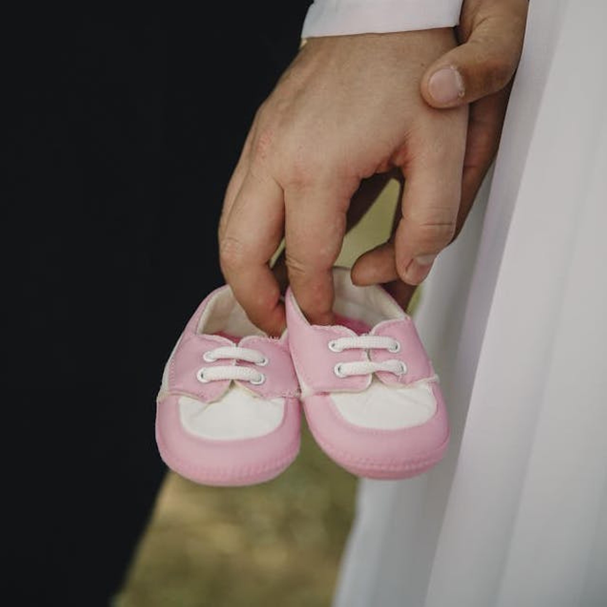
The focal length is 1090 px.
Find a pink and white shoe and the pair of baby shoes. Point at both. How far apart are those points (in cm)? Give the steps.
Pink and white shoe: pixel (368, 384), depth ~ 39.9 cm
Pair of baby shoes: pixel (291, 374), depth ~ 41.2 cm
Difference in the image plane ~ 2.8 cm
Depth difference = 41.2 - 39.9 = 1.3 cm
Total distance = sqrt(difference in the image plane**2 + depth difference**2) = sqrt(2.8**2 + 1.3**2) = 3.1 cm
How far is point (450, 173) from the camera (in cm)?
38.5
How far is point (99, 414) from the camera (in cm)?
54.1
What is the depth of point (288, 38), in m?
0.51
